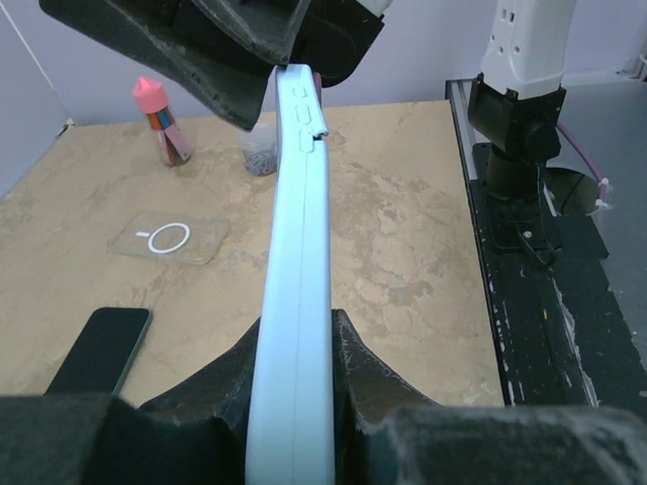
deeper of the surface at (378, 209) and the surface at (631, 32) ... The surface at (631, 32).
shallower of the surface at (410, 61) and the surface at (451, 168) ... The surface at (451, 168).
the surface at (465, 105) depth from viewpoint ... 68.7 cm.
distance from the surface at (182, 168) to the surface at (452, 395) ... 51.3 cm.
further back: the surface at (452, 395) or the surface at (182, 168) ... The surface at (182, 168).
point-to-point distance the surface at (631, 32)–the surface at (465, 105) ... 26.1 cm.
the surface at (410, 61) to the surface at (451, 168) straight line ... 23.6 cm.
